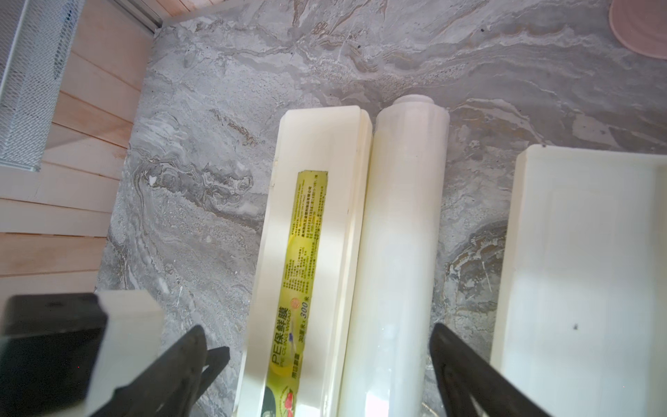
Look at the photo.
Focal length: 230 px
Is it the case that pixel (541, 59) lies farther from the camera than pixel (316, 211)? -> Yes.
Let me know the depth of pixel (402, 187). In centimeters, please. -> Pixel (402, 187) sits 19.4 cm from the camera.
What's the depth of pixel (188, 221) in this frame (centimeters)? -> Looking through the camera, pixel (188, 221) is about 38.1 cm away.
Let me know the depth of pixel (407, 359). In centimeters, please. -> The range from the camera to pixel (407, 359) is 18.0 cm.
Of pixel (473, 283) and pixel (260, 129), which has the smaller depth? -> Comparing pixel (473, 283) and pixel (260, 129), the smaller distance from the camera belongs to pixel (473, 283).
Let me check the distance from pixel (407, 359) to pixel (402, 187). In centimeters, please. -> A straight line from pixel (407, 359) to pixel (402, 187) would be 12.6 cm long.
